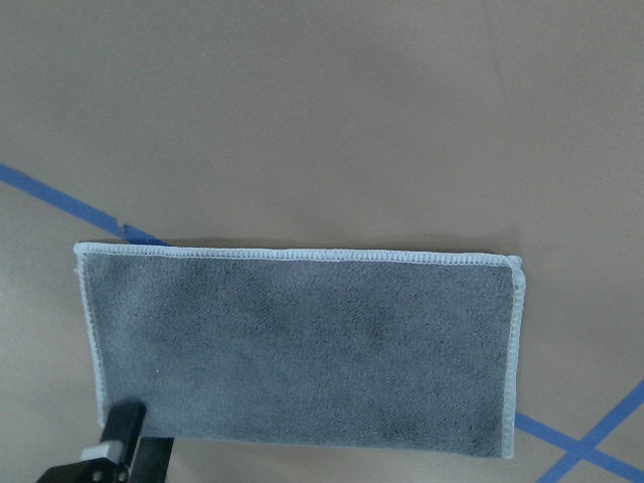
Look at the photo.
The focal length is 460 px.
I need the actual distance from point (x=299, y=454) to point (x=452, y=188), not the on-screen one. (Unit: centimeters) Roughly 19.5 cm
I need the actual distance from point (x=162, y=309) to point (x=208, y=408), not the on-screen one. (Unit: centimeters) Roughly 6.8 cm
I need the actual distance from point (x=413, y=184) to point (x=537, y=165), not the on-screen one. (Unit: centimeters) Roughly 5.6 cm
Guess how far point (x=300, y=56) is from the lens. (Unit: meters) Roughly 0.205 m
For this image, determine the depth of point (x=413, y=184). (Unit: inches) Roughly 8.7 in
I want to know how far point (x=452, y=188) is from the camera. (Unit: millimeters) Roughly 220 mm
